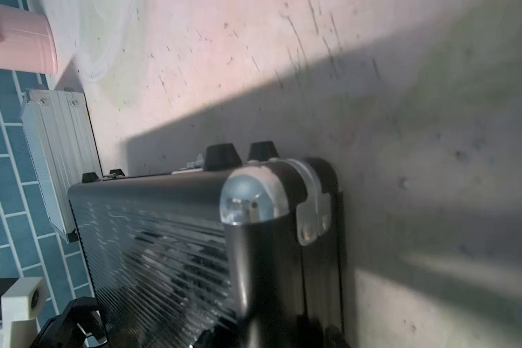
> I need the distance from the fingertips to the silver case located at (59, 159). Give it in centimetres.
39.3 cm.
